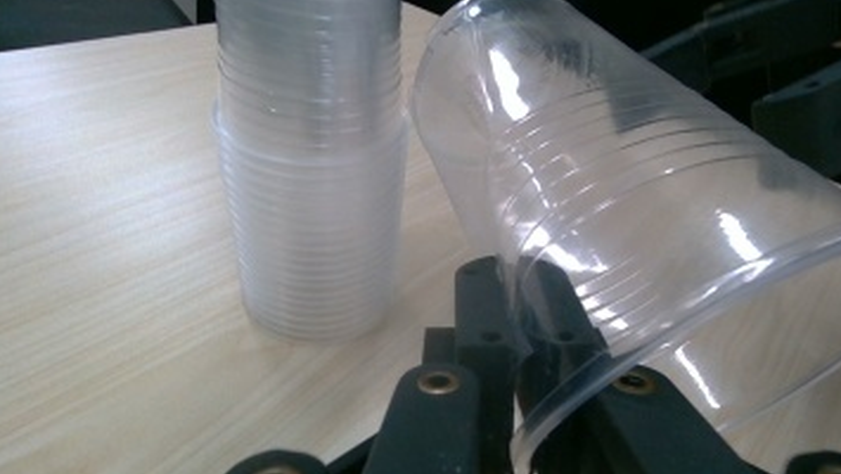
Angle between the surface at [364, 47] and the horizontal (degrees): 82
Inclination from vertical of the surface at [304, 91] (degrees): 8
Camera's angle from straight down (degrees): 52
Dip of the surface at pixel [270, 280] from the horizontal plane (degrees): 89
